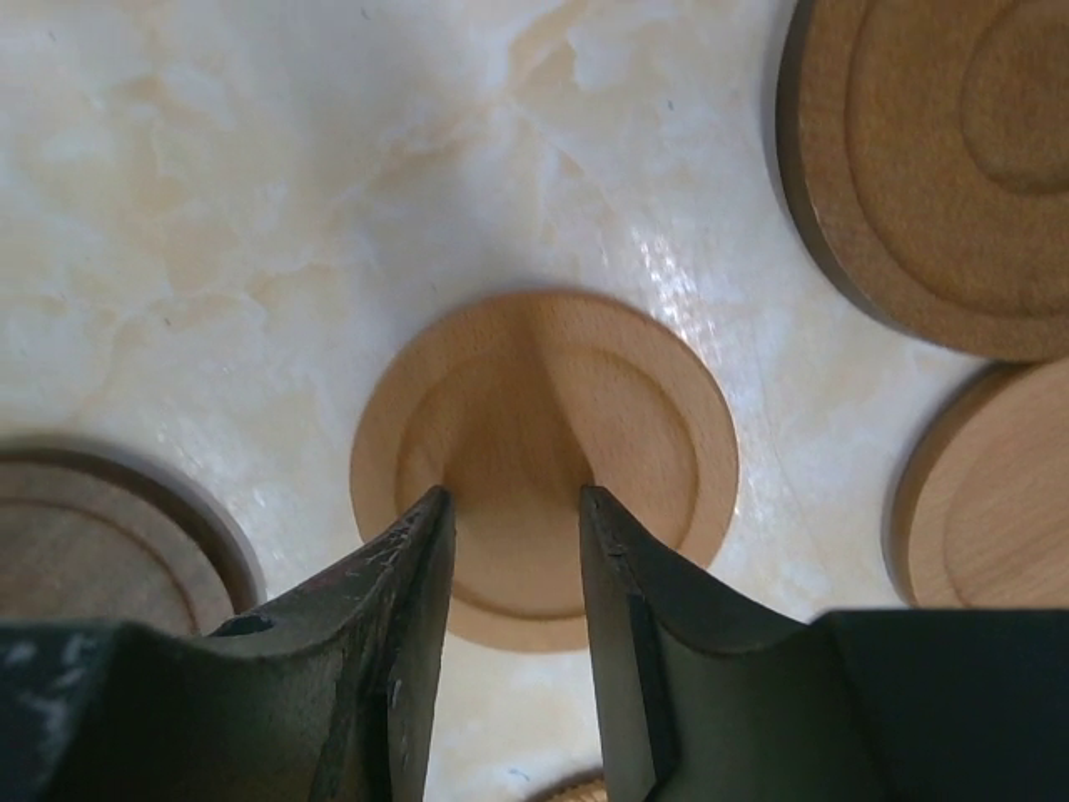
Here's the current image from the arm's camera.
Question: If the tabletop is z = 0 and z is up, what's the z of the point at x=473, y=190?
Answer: It's 0 mm up.

